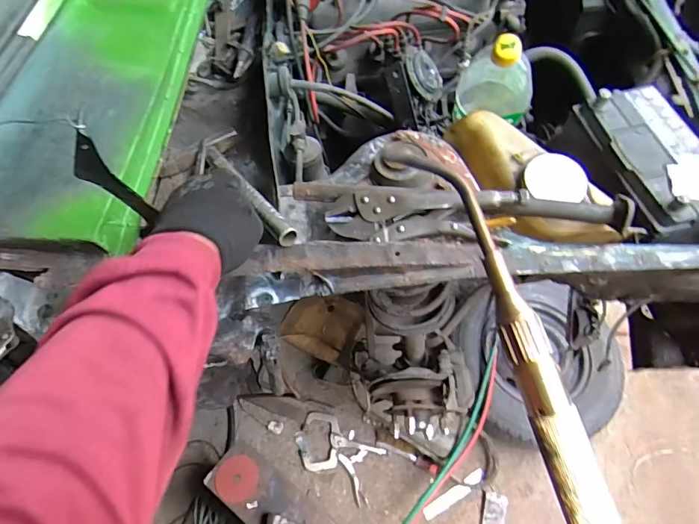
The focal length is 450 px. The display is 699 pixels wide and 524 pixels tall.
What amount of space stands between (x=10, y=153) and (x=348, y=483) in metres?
1.18

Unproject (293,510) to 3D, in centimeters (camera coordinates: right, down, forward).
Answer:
(-13.1, 57.8, 104.4)

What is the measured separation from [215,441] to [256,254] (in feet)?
3.46

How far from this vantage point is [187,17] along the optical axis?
1.929 feet

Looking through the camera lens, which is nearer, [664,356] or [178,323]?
[178,323]

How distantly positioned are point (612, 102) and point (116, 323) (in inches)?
27.25

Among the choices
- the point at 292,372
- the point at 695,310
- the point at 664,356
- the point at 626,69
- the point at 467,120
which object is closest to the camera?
the point at 467,120

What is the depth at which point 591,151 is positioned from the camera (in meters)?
0.65

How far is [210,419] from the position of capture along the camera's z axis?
4.455 feet

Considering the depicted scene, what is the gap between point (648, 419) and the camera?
1.47 meters

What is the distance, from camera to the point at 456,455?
1.29 metres

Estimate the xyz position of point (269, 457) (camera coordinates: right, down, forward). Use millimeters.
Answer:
(-235, 576, 1328)

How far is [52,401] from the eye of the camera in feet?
0.74

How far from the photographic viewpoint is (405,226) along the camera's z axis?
501mm

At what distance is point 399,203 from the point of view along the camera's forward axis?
0.50 m

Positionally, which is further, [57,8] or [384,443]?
[384,443]

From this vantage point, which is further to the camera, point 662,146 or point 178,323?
point 662,146

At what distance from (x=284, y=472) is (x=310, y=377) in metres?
0.28

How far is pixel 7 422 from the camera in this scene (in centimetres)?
21.0

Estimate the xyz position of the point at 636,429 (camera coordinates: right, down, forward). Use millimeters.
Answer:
(929, 542, 1455)

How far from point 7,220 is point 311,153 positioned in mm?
410

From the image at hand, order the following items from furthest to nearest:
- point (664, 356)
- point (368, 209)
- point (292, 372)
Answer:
point (292, 372)
point (664, 356)
point (368, 209)

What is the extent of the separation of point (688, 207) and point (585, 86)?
12.43 inches
